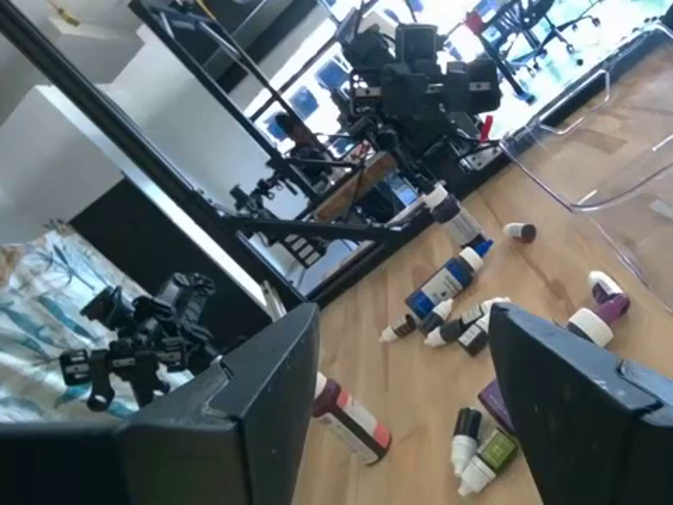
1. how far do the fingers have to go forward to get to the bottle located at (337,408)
Something like 8.2 inches.
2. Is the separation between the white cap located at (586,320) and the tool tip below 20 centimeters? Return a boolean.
False
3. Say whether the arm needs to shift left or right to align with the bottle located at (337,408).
My answer: left.
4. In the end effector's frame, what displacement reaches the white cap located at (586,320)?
Move 5.2 inches to the right, 3.7 inches down and 6.8 inches forward.
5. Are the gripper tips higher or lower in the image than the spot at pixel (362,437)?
In the image, the gripper tips appear higher than the spot at pixel (362,437).
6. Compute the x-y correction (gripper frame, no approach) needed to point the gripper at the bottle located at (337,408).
Aligning the claw with the bottle located at (337,408) in the end effector's frame takes 1.6 inches to the left and 7.7 inches down.
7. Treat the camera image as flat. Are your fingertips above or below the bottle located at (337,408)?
In the camera image, the fingertips are above the bottle located at (337,408).
